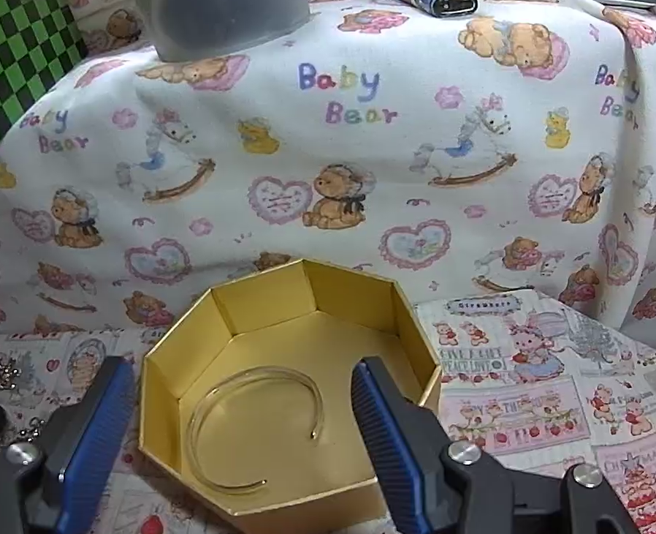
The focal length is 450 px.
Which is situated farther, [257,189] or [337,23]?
[257,189]

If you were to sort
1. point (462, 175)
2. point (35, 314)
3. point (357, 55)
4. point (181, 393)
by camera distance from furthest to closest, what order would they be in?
point (35, 314)
point (181, 393)
point (462, 175)
point (357, 55)

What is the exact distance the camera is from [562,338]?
0.216 m

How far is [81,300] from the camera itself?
24.2 cm

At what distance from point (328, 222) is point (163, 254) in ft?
0.279

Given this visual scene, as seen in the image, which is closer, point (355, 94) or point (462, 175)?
point (355, 94)

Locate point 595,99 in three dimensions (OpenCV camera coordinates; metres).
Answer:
(0.124, -0.071, 0.166)

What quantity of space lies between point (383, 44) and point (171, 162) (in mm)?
103

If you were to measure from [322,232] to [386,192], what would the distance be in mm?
37

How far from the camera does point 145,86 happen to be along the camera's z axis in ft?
0.523

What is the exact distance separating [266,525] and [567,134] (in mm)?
200

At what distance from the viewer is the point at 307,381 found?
8.18 inches

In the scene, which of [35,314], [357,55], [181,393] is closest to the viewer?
[357,55]

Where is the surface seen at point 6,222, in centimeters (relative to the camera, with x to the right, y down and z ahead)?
(-17.3, -2.3, 19.7)

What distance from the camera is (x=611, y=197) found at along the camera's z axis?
0.660 feet

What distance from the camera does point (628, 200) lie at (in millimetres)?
188

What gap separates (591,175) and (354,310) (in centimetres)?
14.0

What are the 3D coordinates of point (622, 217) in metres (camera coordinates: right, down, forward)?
(0.157, -0.023, 0.198)

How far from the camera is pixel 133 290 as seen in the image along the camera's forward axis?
0.233 meters

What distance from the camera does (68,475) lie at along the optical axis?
0.213 ft

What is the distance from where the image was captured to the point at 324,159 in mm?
184

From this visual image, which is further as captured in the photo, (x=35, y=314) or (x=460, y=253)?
(x=35, y=314)

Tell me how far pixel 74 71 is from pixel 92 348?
0.168m
